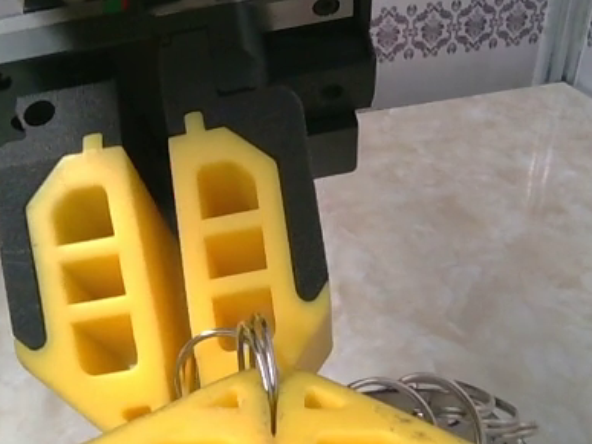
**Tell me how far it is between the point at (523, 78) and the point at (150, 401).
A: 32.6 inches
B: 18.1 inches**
A

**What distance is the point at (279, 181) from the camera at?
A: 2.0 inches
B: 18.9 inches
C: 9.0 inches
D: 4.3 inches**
D

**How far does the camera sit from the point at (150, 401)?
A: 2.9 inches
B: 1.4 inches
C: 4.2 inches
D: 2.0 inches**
C

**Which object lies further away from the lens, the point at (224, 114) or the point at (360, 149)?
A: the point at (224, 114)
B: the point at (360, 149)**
B

